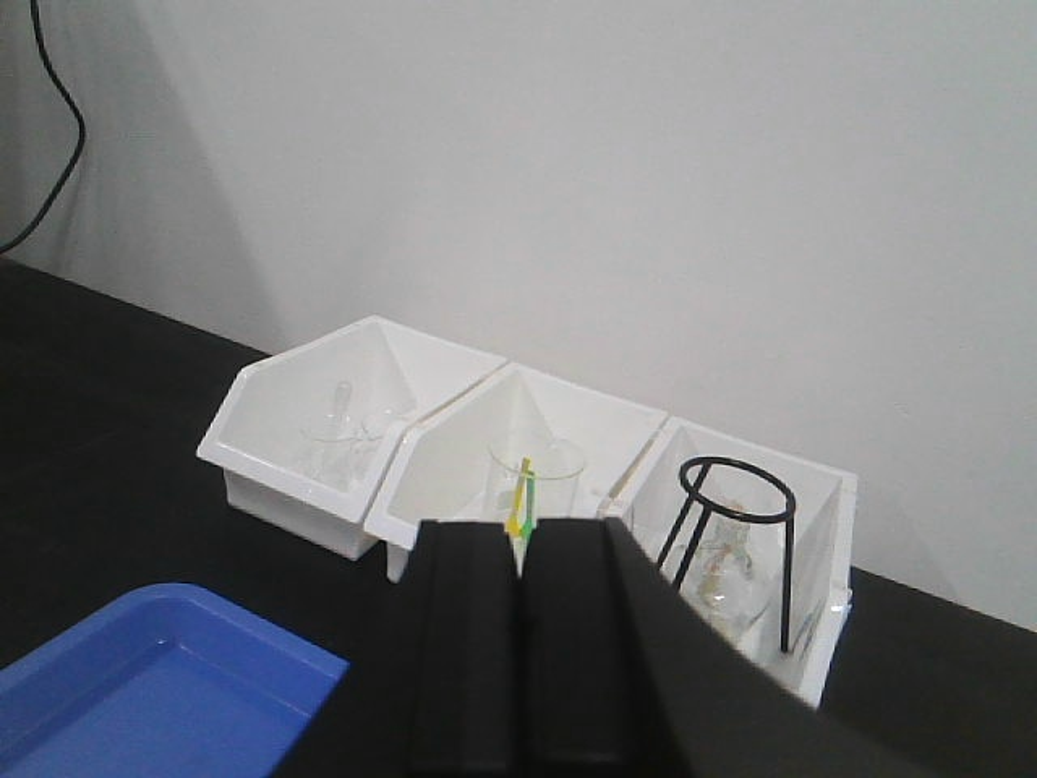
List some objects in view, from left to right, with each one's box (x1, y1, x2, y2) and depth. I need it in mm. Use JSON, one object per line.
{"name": "blue plastic tray", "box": [0, 584, 347, 778], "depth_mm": 494}
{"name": "white plastic bin", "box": [198, 316, 506, 559], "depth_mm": 803}
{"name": "white plastic bin", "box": [365, 363, 666, 580], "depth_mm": 633}
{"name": "clear glass beaker", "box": [481, 430, 587, 538], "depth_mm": 590}
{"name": "white plastic bin", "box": [601, 418, 857, 707], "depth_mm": 616}
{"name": "clear glass bottle", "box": [682, 514, 771, 645], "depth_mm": 579}

